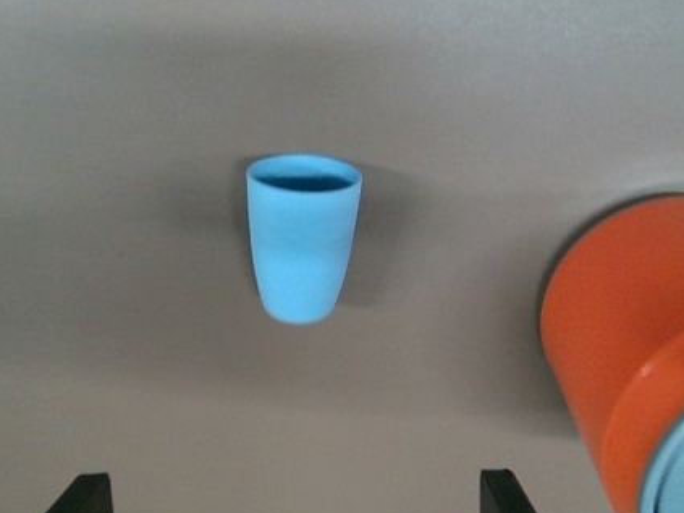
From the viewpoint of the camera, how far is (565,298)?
0.426 metres

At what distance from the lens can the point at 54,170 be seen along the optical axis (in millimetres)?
484

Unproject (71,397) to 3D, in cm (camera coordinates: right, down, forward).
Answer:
(-24.6, 12.8, 56.6)

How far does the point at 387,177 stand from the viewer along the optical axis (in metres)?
0.457

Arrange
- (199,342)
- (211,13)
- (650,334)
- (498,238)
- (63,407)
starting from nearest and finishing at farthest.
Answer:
(650,334) → (211,13) → (498,238) → (199,342) → (63,407)

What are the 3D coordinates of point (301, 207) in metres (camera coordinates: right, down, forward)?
(-0.026, -0.031, 0.396)

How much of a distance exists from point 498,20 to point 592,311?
0.645 feet

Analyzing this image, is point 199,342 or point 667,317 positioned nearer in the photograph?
point 667,317

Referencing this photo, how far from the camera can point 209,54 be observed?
1.435 feet

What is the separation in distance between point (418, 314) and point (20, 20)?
0.365 metres

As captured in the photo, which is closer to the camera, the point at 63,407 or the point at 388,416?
the point at 388,416

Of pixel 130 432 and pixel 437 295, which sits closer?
pixel 437 295

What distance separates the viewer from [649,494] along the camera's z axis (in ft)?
0.956

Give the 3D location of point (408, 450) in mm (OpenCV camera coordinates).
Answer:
(58, 169, 546)

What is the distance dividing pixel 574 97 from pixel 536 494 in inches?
13.42

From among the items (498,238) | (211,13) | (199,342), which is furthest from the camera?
(199,342)

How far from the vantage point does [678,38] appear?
1.313 ft

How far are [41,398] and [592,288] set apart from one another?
0.481 metres

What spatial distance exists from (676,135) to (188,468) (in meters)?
0.490

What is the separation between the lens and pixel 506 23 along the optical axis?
1.341 ft

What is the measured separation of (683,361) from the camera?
0.964 feet

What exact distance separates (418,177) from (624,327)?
0.178 m

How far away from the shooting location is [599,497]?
1.779 ft
